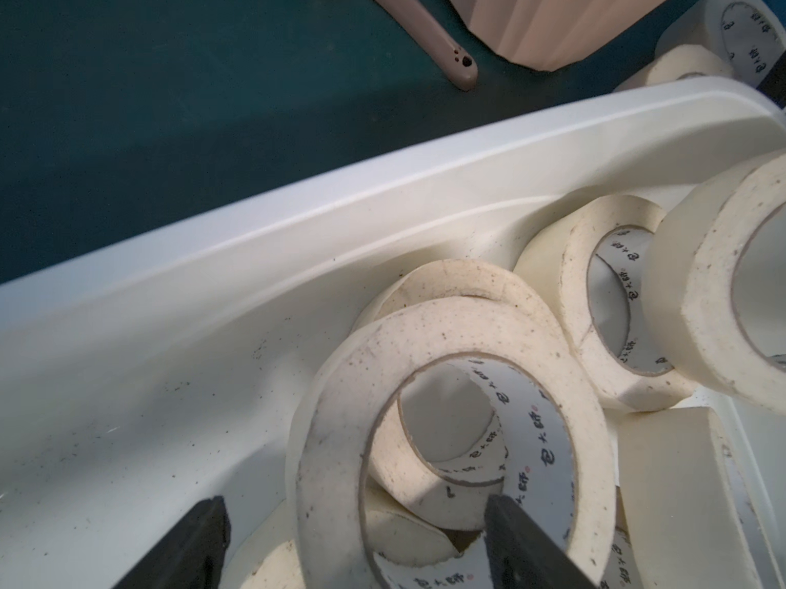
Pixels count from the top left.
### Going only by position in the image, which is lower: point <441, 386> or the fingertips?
The fingertips

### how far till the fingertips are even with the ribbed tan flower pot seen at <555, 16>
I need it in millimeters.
183 millimeters

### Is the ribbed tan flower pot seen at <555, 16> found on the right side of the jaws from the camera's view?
Yes

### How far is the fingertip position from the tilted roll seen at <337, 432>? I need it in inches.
0.6 inches

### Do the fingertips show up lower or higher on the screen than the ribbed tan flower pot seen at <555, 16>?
Lower

